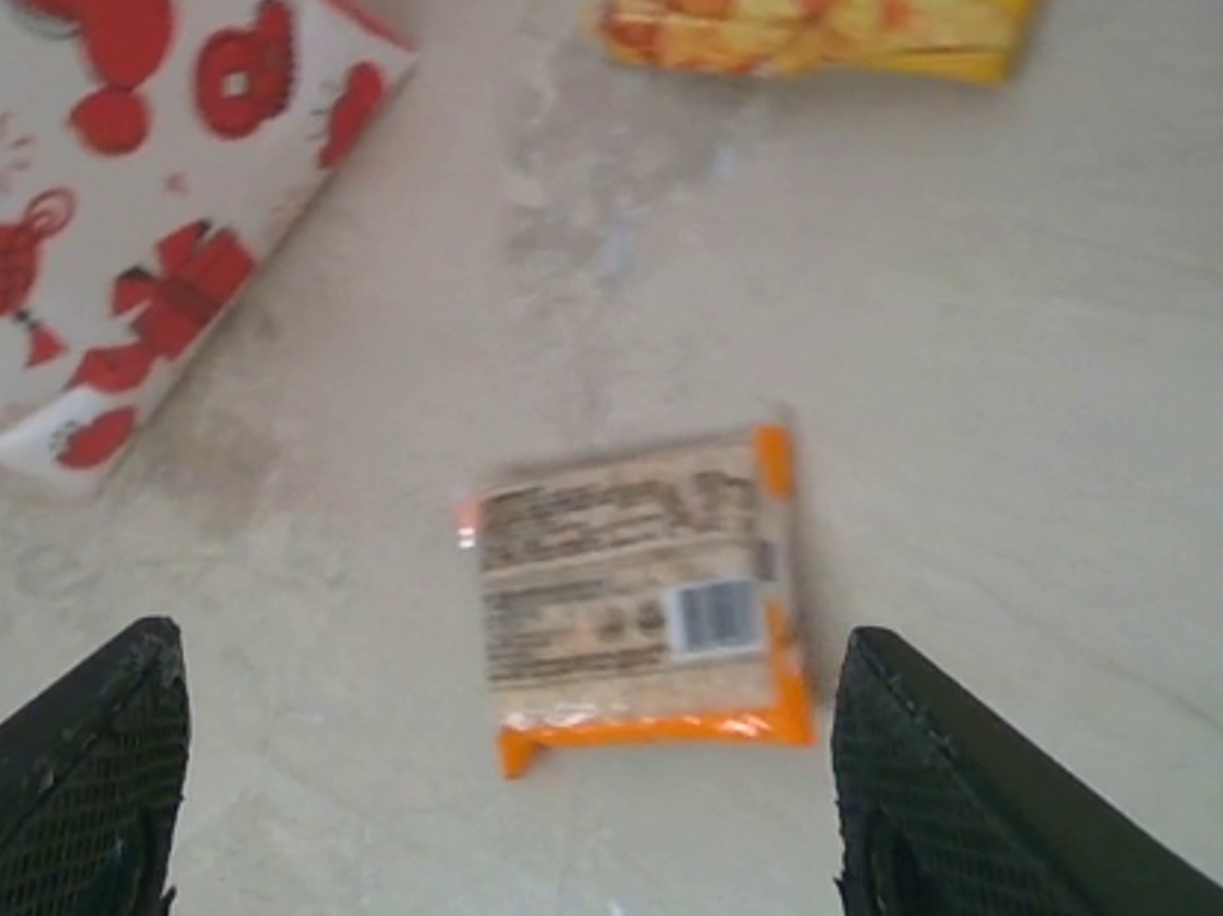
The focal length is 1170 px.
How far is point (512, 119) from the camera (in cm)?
38.7
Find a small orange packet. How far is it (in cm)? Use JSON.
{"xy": [645, 598], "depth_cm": 28.8}
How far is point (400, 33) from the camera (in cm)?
43.3
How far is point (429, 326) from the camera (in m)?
0.378
